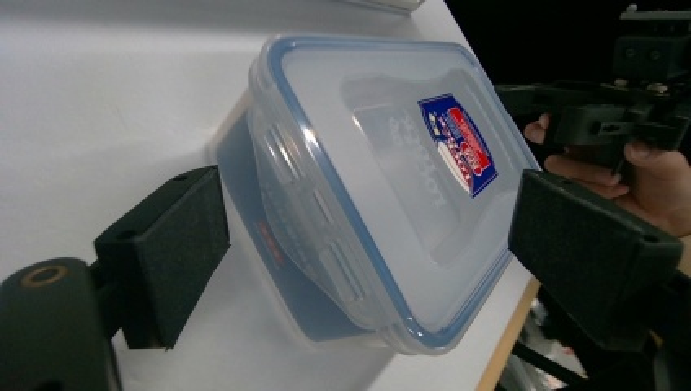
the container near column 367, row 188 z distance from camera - 11.9 centimetres
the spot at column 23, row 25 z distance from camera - 13.5 centimetres
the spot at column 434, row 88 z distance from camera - 18.2 centimetres
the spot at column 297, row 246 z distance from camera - 12.2 centimetres
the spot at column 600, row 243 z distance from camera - 7.5 centimetres
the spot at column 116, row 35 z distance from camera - 15.8 centimetres
